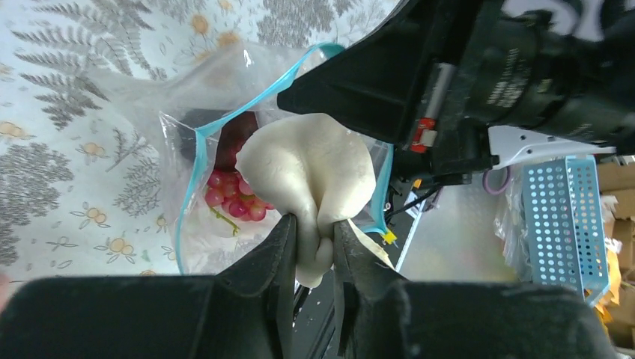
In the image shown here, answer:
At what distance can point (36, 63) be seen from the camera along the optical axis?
28.4cm

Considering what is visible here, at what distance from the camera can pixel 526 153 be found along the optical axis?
377 mm

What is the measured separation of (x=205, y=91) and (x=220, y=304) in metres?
0.357

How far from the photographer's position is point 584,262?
707 millimetres

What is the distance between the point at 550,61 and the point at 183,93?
12.80 inches

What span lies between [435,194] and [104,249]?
48.3 centimetres

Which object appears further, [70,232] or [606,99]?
[70,232]

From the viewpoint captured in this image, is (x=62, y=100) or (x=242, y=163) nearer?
(x=242, y=163)

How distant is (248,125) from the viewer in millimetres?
336

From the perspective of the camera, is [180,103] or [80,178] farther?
[180,103]

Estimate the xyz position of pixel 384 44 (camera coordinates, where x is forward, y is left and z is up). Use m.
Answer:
(0.177, -0.036, 0.077)

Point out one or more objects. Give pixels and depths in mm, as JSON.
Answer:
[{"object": "zip-top bag", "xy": [142, 112], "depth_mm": 327}]

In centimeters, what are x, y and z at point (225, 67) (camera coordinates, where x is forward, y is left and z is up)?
(37.3, 10.9, 13.4)

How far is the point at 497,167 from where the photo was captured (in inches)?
15.46

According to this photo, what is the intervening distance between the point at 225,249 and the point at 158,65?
0.211 metres

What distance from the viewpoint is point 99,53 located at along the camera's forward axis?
31.1 centimetres

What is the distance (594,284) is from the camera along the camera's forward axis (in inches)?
27.25

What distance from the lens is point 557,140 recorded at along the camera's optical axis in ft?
1.213
